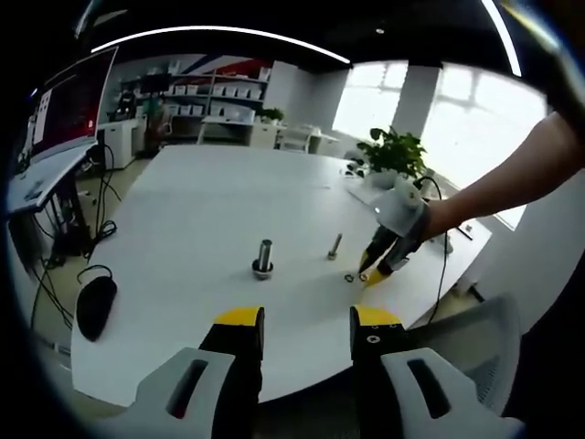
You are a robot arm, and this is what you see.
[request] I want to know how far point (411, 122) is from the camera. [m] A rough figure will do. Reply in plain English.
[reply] Roughly 2.4 m from the viewpoint.
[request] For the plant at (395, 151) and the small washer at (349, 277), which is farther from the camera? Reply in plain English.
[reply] the plant
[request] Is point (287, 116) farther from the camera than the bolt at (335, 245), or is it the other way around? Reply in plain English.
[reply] Point (287, 116) is more distant.
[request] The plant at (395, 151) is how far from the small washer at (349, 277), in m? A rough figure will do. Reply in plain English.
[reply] About 0.8 m.
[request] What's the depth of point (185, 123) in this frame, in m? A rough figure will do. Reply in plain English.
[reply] That's 3.7 m.
